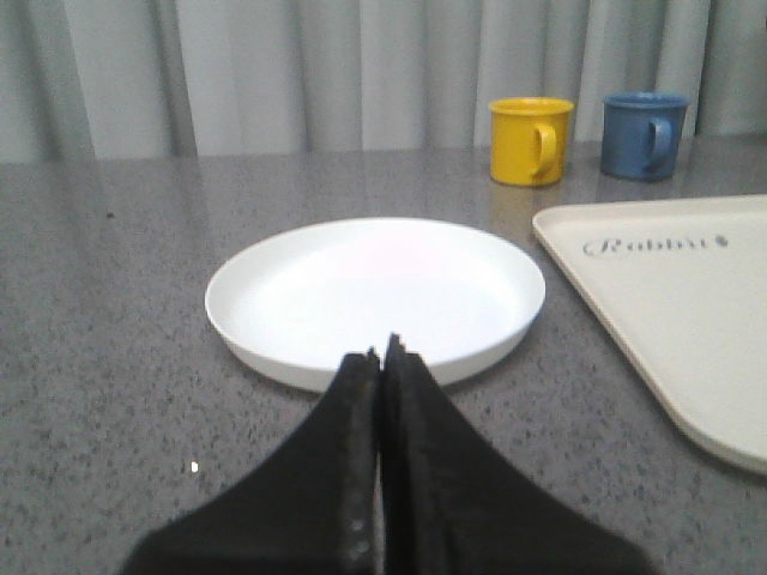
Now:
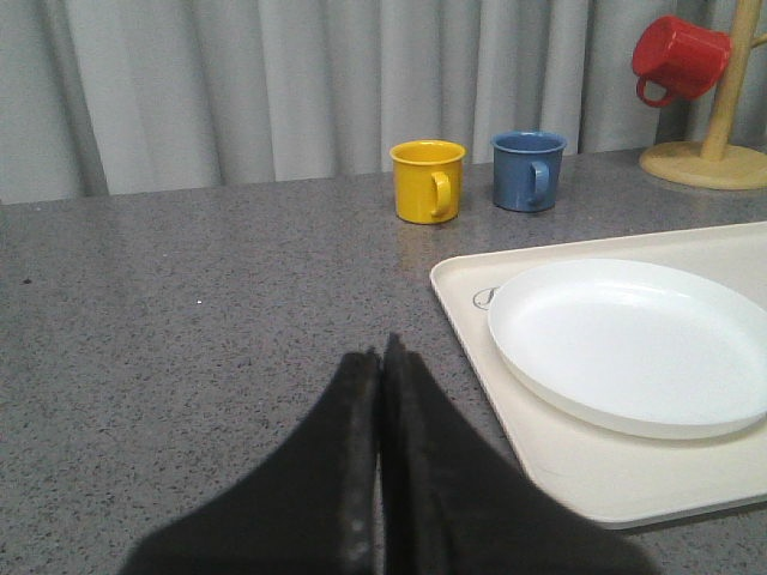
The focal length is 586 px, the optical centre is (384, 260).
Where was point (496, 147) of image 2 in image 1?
[610, 104]
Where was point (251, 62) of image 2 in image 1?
[346, 24]
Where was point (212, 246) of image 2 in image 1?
[295, 196]
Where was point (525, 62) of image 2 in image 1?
[640, 31]
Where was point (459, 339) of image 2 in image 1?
[571, 278]
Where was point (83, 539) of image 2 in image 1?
[135, 433]
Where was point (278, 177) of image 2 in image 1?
[365, 147]
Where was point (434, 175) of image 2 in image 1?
[538, 126]
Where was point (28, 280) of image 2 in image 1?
[110, 214]
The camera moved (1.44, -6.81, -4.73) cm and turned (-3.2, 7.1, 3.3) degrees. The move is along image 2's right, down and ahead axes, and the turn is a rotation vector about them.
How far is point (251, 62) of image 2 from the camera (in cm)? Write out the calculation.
Same point in image 1: (346, 24)
Lens distortion: small
Corrected for the turn = (346, 24) rotated by (3.2, -7.1, -3.3) degrees = (255, -15)
Shift in y = -15 - 62 = -77 px
Pixels from centre = -15 - 260 = -275 px
Depth = (focal length * move down - pixels from centre * move ahead) / shift = (586 * (-6.81) - (-275) * (-4.73)) / (-77) = (-3990.66 - 1300.75) / (-77) = -5291.41 / (-77) = 68.7 cm
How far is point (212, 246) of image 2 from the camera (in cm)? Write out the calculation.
Same point in image 1: (295, 196)
Lens distortion: small
Corrected for the turn = (295, 196) rotated by (3.2, -7.1, -3.3) degrees = (213, 168)
Shift in y = 168 - 246 = -78 px
Pixels from centre = 168 - 260 = -92 px
Depth = (focal length * move down - pixels from centre * move ahead) / shift = (586 * (-6.81) - (-92) * (-4.73)) / (-78) = (-3990.66 - 435.16) / (-78) = -4425.82 / (-78) = 56.7 cm
